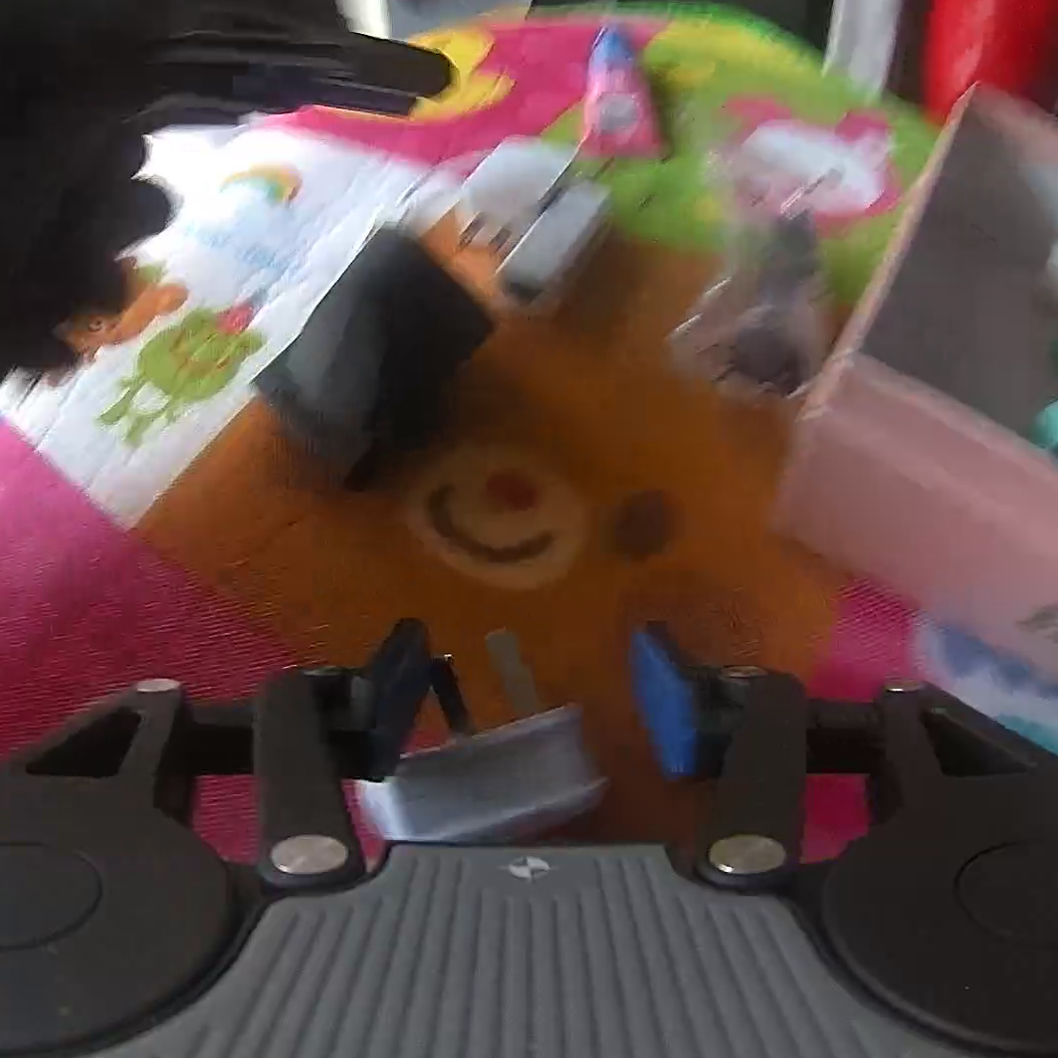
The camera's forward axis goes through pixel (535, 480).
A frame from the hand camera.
With the camera at the origin and axes x right, y down, z forward, what are the coordinates of the white plug adapter in centimeters? Answer: (-0.8, 5.6, 12.3)
Please state where the white charger is relative to the camera as three numbers (x, y, z) in centimeters, using axes x right, y down, z forward. Answer: (-0.8, -11.0, 27.9)
